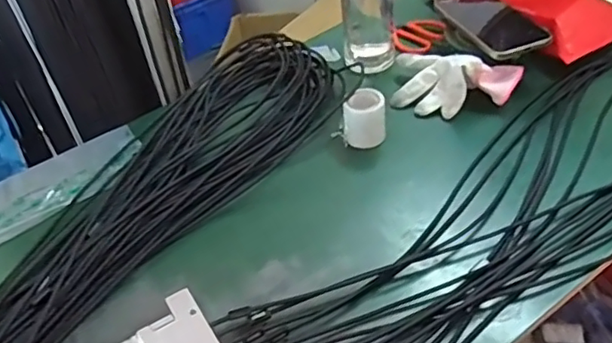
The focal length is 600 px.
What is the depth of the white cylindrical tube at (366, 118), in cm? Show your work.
Edges: (364, 87), (364, 149)
Real size ≈ 6.8 cm
Size in pixels = 149 - 87 = 62 px
Depth = focal length * real size / size in pixels = 600 * 6.8 / 62 = 65.8 cm
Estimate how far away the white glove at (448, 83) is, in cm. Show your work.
Edges: (395, 59), (522, 78)
Real size ≈ 15.0 cm
Size in pixels = sqrt((522 - 395)^2 + (78 - 59)^2) = 128 px
Depth = focal length * real size / size in pixels = 600 * 15.0 / 128 = 70.3 cm
